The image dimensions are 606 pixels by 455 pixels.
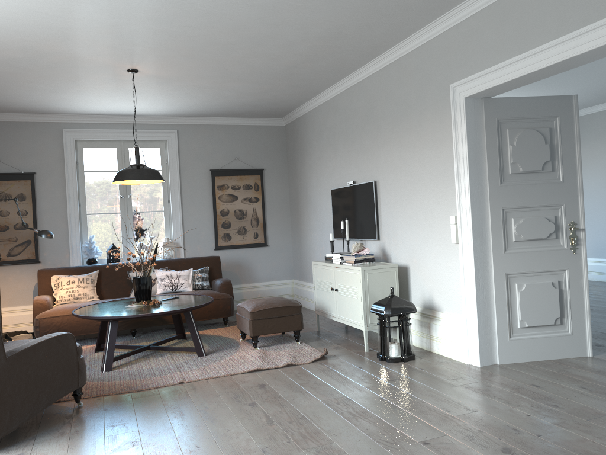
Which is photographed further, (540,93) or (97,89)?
(540,93)

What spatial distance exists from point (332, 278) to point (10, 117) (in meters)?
4.50

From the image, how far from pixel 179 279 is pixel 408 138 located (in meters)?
3.22

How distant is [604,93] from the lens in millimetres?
7284

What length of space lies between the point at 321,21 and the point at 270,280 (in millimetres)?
4382

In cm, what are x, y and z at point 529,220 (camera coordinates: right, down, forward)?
(176, -3, 408)

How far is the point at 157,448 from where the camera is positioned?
286cm

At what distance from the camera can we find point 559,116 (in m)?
4.12

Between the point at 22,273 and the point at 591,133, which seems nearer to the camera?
the point at 22,273

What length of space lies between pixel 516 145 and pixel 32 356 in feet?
12.1

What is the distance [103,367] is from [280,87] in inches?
137

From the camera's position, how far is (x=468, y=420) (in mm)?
2989

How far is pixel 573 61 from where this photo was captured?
3197mm

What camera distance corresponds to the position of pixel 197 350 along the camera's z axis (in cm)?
481

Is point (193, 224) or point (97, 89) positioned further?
point (193, 224)

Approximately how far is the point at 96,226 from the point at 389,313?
438 centimetres

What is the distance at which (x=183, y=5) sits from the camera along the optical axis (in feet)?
12.0

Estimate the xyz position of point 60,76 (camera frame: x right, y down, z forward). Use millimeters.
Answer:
(-2365, -1433, 5109)

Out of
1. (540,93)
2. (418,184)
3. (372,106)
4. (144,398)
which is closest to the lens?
(144,398)

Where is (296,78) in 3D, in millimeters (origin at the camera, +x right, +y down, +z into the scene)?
(-73, -1566, 5650)

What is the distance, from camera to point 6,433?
3005mm

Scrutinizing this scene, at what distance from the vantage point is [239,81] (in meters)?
5.64

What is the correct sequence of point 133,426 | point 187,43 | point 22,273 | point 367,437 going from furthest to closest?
point 22,273 → point 187,43 → point 133,426 → point 367,437
